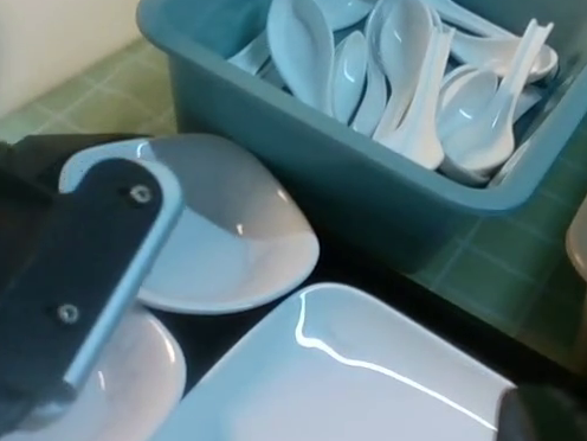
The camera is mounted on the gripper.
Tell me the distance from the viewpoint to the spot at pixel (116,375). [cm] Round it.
It's roughly 49cm from the lens.
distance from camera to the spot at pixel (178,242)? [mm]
Roughly 553mm.
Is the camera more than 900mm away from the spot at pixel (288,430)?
no
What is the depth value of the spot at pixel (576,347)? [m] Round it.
Approximately 0.53m.
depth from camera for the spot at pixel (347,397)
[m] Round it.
0.51m or so.
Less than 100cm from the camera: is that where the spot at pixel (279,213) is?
yes
